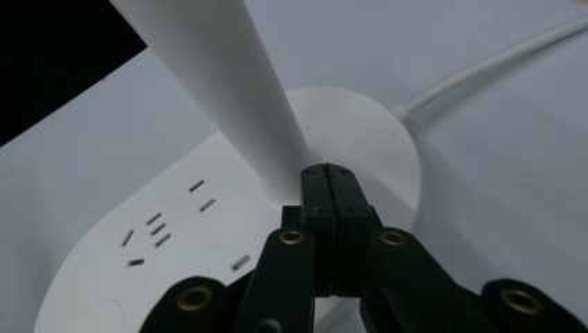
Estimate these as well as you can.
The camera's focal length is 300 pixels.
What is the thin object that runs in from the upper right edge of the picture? It is a white cord.
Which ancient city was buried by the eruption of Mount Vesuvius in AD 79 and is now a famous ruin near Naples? The city was Pompeii.
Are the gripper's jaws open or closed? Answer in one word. Closed
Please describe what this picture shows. A black gripper reaches over a white rounded base with a thick white post, a cord and several small metal pieces lying on it.
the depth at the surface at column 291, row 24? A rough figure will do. 9 in.
